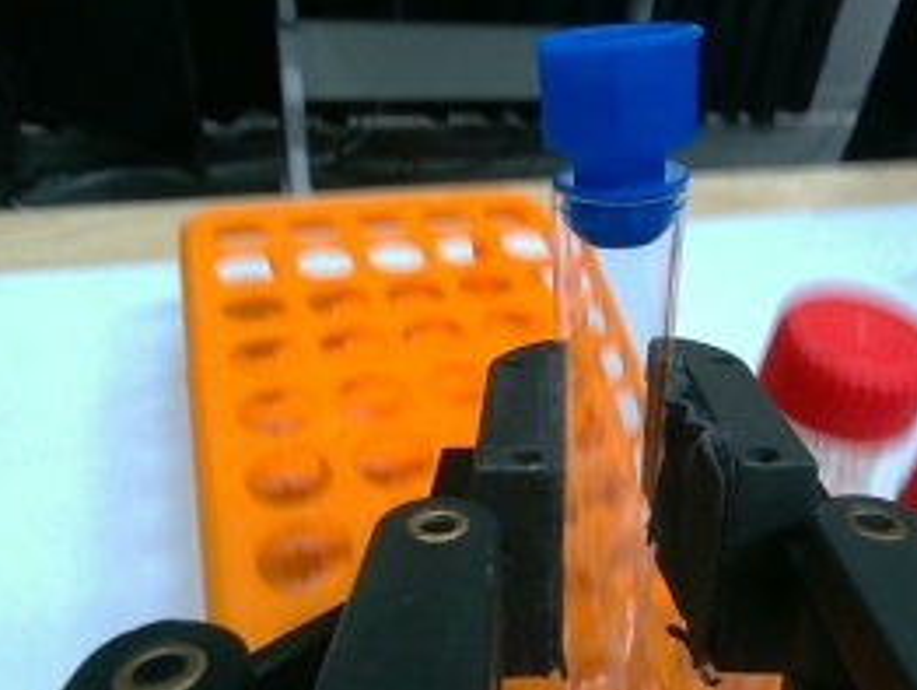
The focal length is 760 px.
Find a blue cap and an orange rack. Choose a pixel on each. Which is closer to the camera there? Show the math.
Blue cap: pixel (621, 127), depth ≈ 6.4 cm
Orange rack: pixel (323, 366), depth ≈ 19.4 cm
Compare the depths: 6.4 < 19.4
Answer: blue cap
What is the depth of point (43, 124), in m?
1.640
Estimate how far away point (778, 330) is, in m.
0.094
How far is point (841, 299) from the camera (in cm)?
9.9
